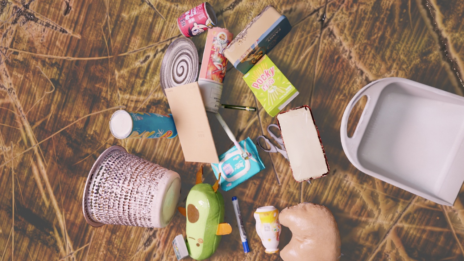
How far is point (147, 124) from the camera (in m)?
0.84
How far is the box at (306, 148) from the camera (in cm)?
77.6
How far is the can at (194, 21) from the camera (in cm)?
90.5
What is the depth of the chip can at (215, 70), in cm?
87.3
